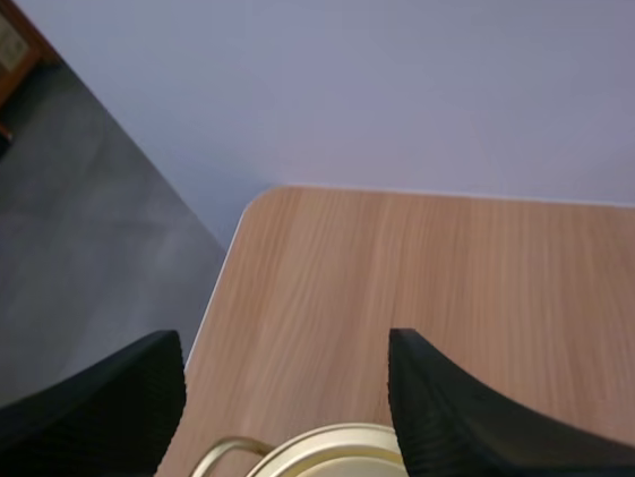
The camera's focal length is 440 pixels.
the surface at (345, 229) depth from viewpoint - 0.419 meters
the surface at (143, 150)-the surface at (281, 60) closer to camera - the surface at (281, 60)
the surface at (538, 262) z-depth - 0.362 meters
